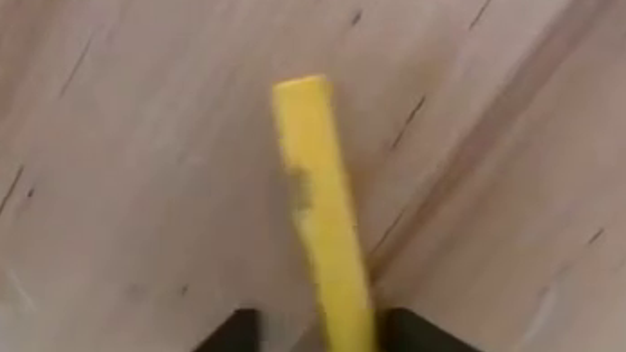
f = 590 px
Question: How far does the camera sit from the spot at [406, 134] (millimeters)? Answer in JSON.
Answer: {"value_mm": 96}

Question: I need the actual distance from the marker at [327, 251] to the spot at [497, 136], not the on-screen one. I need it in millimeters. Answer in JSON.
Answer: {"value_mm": 34}

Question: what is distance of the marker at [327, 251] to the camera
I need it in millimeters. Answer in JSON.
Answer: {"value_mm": 92}

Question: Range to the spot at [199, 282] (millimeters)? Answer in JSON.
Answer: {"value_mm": 96}

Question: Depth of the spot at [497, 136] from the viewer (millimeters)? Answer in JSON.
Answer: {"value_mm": 98}

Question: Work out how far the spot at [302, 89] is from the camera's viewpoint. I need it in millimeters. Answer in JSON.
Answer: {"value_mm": 90}

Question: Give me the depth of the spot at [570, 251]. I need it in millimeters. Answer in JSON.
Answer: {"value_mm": 104}

